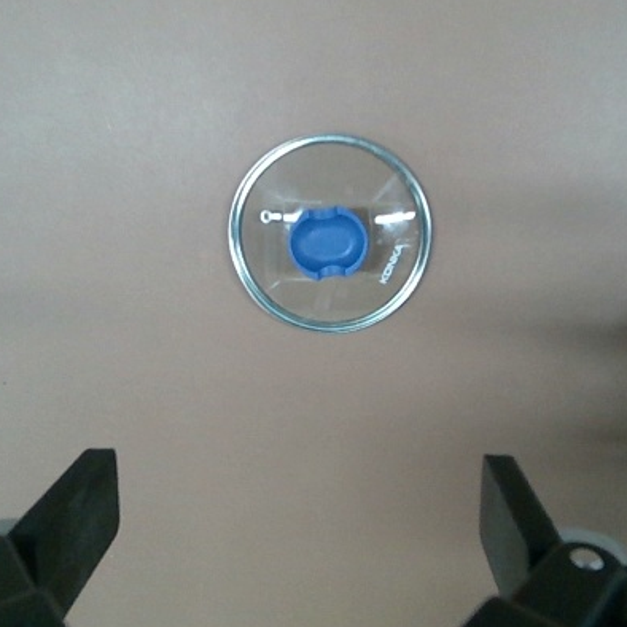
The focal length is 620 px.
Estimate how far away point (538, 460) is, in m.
0.568
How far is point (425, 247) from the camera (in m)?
0.534
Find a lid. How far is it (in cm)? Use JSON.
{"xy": [331, 231], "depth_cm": 47.5}
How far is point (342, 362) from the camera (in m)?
0.558
